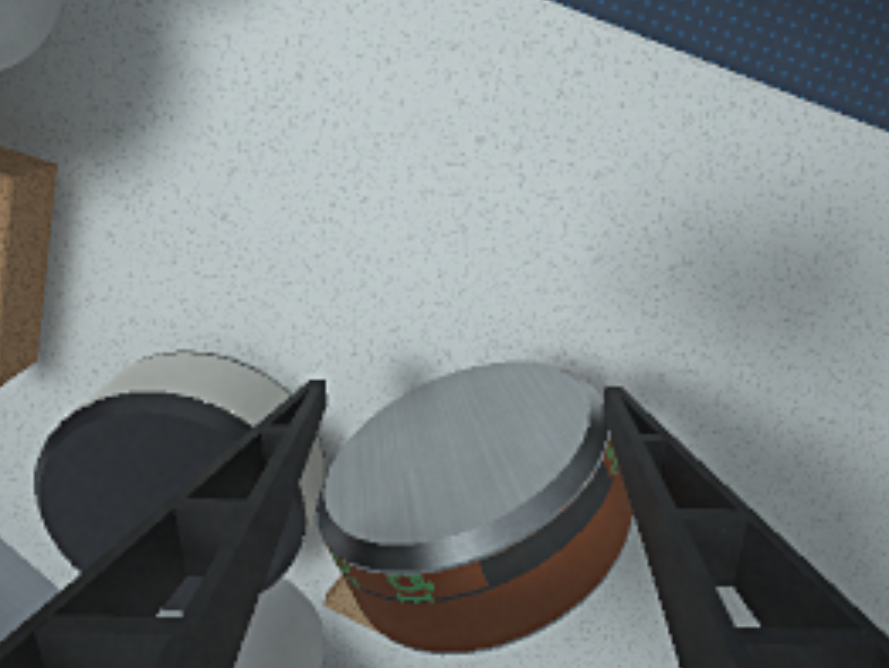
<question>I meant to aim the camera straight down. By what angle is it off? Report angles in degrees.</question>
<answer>25</answer>
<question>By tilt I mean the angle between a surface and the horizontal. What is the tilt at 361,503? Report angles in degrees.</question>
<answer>90</answer>
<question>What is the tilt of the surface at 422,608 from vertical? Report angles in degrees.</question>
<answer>73</answer>
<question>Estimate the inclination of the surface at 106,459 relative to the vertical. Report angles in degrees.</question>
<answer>90</answer>
